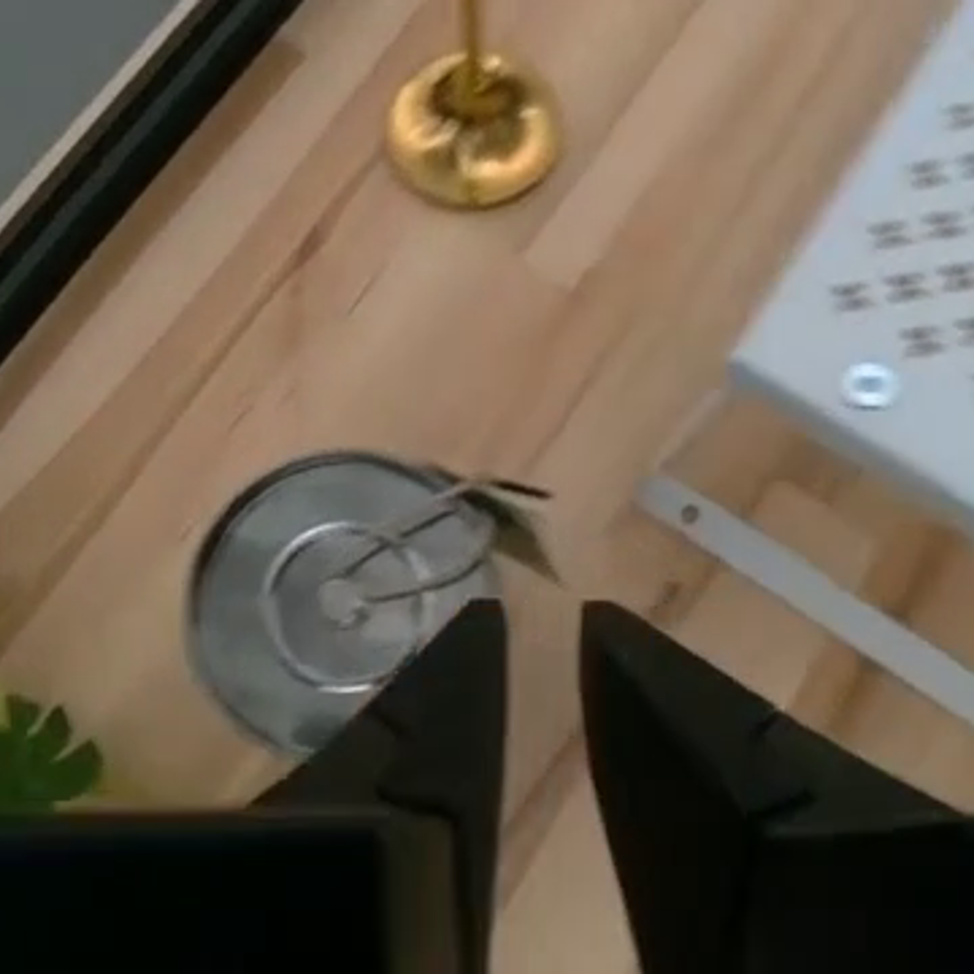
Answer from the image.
The shiny round metal tin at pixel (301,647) — left of the gripper or not?
(A) No
(B) Yes
B
Would the gripper still be short of the shiny round metal tin after advancing 19 cm in the direction it points?
(A) Yes
(B) No
B
